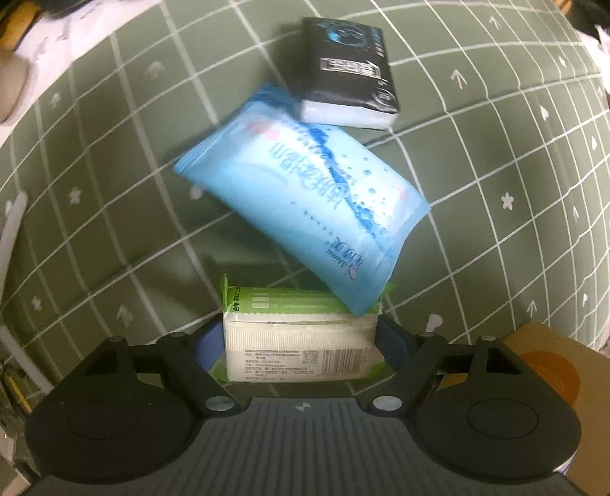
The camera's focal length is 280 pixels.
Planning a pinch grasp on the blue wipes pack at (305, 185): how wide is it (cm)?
6.6 centimeters.

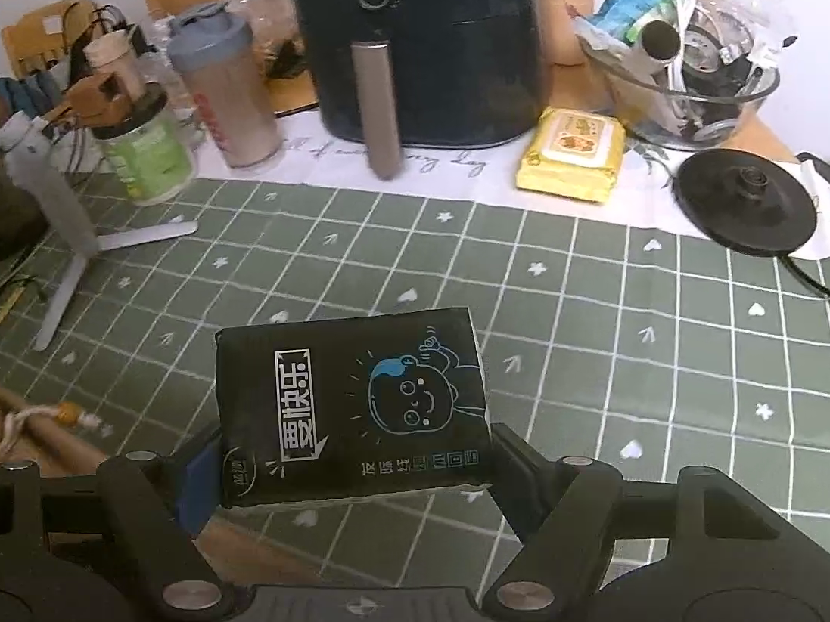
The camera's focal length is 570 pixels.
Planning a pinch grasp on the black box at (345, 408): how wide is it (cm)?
4.1 centimeters.

